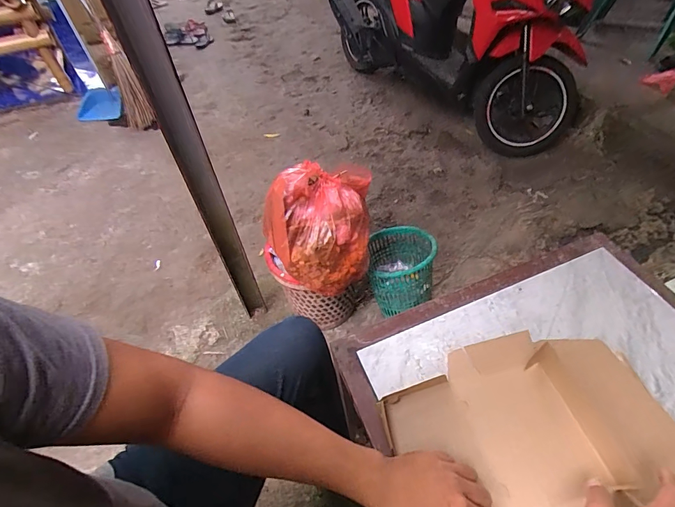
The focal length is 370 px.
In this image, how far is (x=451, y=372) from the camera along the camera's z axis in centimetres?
54.5

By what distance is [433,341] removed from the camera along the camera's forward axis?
0.602 meters

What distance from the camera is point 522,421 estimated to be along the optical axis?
49.9cm

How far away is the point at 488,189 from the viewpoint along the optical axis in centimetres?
181.8

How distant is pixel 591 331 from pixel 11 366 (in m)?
0.709

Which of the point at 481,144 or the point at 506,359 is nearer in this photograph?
the point at 506,359

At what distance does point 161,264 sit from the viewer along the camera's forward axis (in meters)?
1.648

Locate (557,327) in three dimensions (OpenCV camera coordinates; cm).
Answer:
(35.2, 11.8, 59.3)

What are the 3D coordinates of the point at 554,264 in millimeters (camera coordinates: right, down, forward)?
(395, 20, 676)

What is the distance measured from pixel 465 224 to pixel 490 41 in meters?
0.916

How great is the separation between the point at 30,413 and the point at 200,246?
4.813 ft

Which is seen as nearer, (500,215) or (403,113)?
(500,215)

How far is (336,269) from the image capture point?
100.6cm

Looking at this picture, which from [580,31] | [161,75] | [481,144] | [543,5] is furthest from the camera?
[580,31]

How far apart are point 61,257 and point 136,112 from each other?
972 mm

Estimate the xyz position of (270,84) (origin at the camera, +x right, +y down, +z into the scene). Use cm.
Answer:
(-45.7, -115.4, 252.8)

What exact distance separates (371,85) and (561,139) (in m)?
1.170

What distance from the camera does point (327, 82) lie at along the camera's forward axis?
2.569 m

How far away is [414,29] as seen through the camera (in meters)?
2.231

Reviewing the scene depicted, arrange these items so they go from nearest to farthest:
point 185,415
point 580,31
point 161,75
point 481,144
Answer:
point 185,415 → point 161,75 → point 481,144 → point 580,31

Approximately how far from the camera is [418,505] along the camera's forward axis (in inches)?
15.11

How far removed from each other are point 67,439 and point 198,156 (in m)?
0.806

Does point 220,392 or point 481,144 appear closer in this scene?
point 220,392
